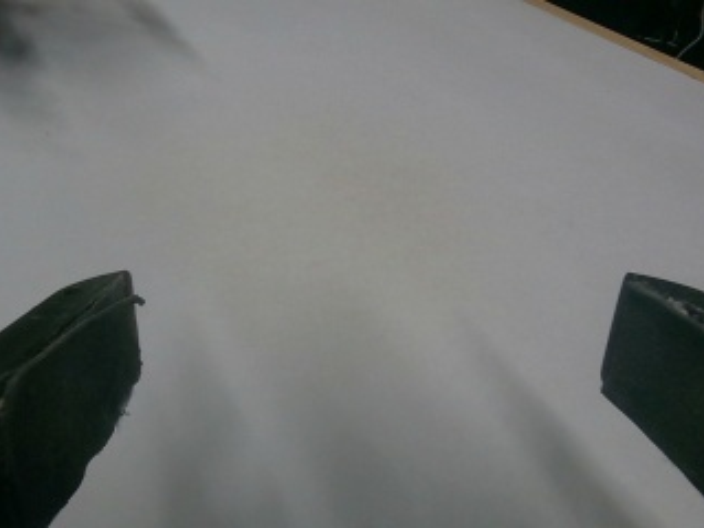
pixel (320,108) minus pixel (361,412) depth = 12.6 centimetres.
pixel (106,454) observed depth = 12.6 centimetres.
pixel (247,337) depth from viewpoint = 16.0 centimetres.
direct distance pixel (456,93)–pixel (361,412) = 23.5 centimetres.
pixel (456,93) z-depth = 31.2 centimetres.
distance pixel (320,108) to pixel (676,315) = 23.1 centimetres.
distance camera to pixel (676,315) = 7.6 centimetres.
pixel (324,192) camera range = 22.2 centimetres.
